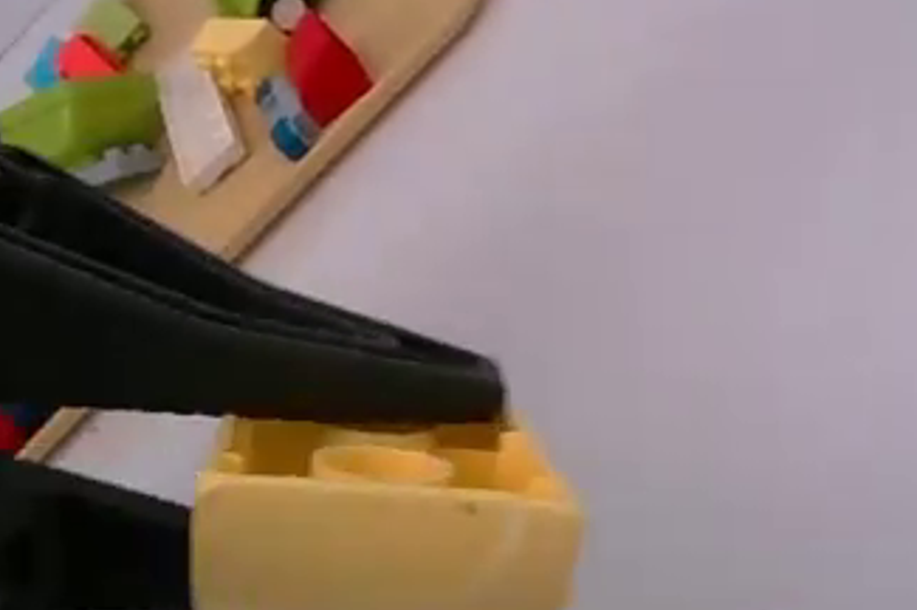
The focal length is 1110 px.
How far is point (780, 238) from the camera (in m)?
0.316
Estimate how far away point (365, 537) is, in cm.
9.8
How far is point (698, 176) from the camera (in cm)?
34.6
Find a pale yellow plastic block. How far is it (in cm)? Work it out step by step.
Location: (387, 566)
Opposite edges: (190, 542), (579, 542)
Size in pixels = 579 - 190 = 389 px
Actual size ~ 3.4 cm
Depth = focal length * actual size / size in pixels = 1110 * 3.4 / 389 = 9.7 cm
